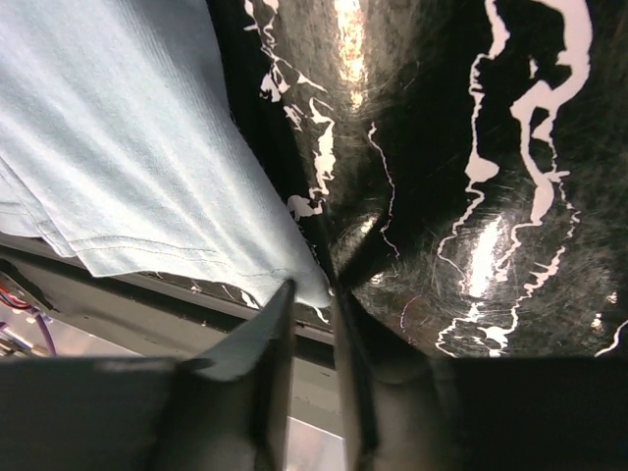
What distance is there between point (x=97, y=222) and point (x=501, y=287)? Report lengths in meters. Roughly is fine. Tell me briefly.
0.16 m or so.
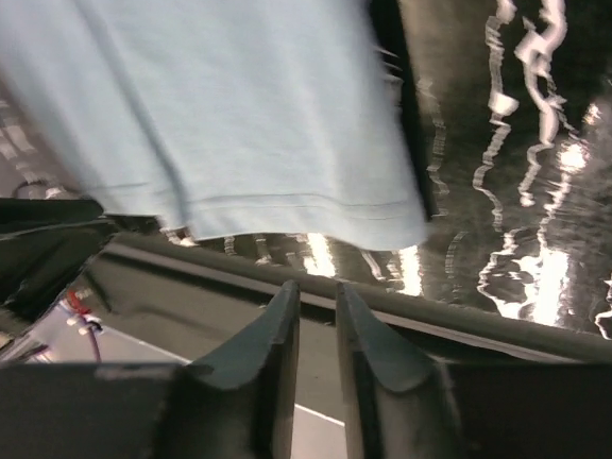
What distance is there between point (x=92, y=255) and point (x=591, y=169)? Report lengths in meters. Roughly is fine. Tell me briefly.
0.28 m or so.
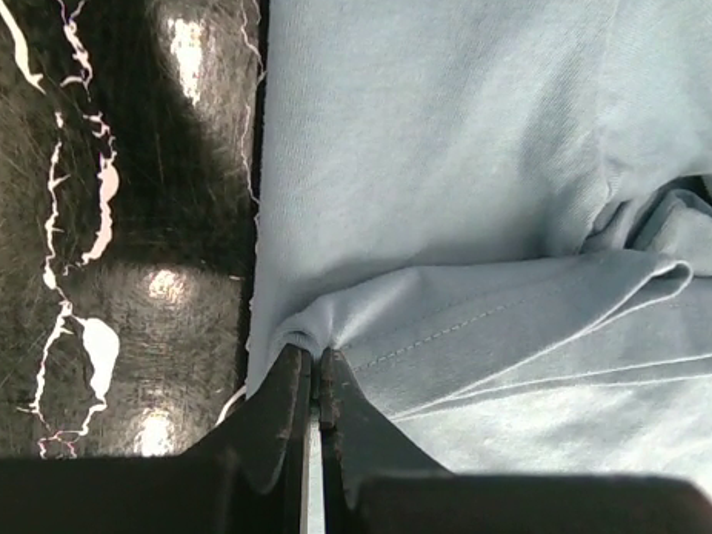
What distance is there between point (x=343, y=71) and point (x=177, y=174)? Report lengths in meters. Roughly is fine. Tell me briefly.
0.04 m or so.
